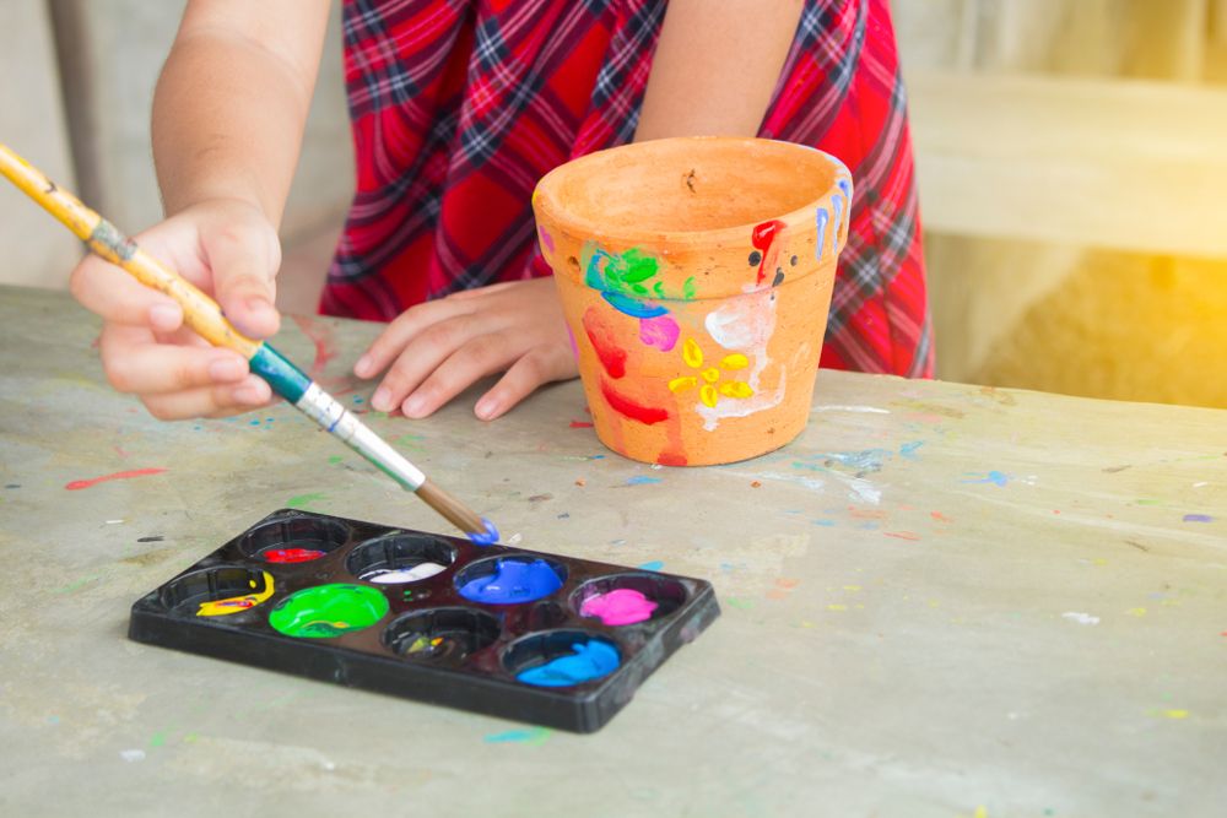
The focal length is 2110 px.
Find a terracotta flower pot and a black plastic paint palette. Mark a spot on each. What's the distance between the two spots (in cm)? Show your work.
Terracotta flower pot: pixel (697, 290), depth ≈ 73.2 cm
Black plastic paint palette: pixel (427, 617), depth ≈ 66.9 cm
Offset in the image plane ≈ 13.9 cm
Depth offset = 73.2 - 66.9 = 6.3 cm
Straight-line distance = sqrt(offset in the image plane^2 + depth offset^2) = sqrt(13.9^2 + 6.3^2) = 15.3 cm
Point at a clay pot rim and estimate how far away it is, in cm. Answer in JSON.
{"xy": [680, 237], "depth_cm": 72.2}
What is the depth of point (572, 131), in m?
0.989
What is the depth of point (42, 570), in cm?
71.6
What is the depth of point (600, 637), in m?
0.651
